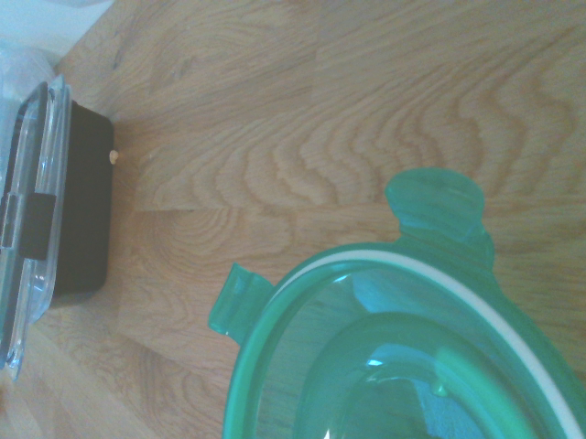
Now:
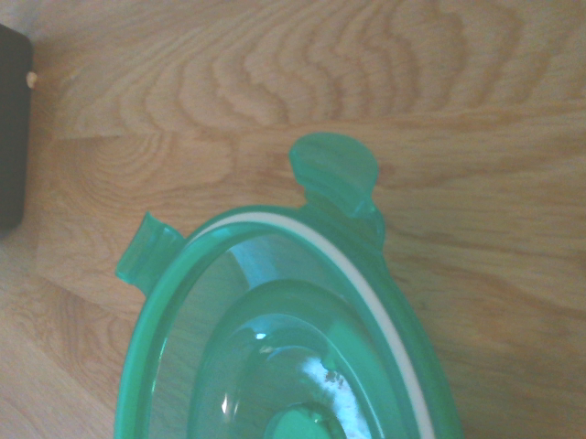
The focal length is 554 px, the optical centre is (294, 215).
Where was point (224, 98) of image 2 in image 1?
[283, 180]
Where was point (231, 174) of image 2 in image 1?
[289, 246]
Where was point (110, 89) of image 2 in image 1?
[184, 168]
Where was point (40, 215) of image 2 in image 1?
[122, 278]
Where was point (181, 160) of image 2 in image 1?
[246, 232]
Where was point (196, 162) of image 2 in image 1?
[259, 234]
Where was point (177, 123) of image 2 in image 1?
[242, 200]
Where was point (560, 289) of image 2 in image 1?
[569, 353]
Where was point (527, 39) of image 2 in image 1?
[532, 143]
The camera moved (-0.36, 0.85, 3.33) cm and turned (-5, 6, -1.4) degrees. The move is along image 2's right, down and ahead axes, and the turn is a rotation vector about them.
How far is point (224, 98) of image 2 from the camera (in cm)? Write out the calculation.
In image 1: (283, 180)
Lens distortion: small
Without the rotation = (283, 180) rotated by (5, -6, 1.4) degrees = (226, 130)
Disparity in y = 130 - 98 = 32 px
Pixels from centre = 130 - 215 = -85 px
Depth = (focal length * move down - pixels from centre * move ahead) / disparity = (554 * 0.85 - (-85) * 3.33) / 32 = (470.9 - (-283.05)) / 32 = 753.95 / 32 = 23.6 cm
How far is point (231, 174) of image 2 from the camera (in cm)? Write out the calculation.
In image 1: (289, 246)
Lens distortion: small
Without the rotation = (289, 246) rotated by (5, -6, 1.4) degrees = (231, 197)
Disparity in y = 197 - 174 = 23 px
Pixels from centre = 197 - 215 = -18 px
Depth = (focal length * move down - pixels from centre * move ahead) / disparity = (554 * 0.85 - (-18) * 3.33) / 23 = (470.9 - (-59.94)) / 23 = 530.84 / 23 = 23.1 cm
